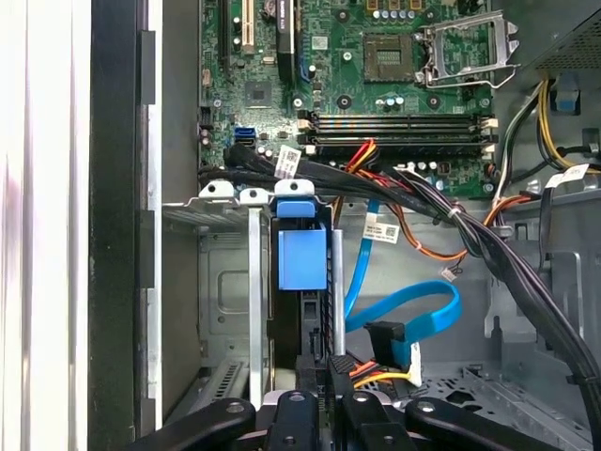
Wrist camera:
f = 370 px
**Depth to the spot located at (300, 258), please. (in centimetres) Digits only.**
16.4

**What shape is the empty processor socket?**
Roughly square

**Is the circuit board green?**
Yes, it's green

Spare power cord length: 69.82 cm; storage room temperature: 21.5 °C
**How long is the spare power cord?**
69.82 cm

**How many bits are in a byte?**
Eight bits

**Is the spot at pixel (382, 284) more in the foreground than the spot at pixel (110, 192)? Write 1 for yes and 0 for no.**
0

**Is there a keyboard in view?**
No, there isn't

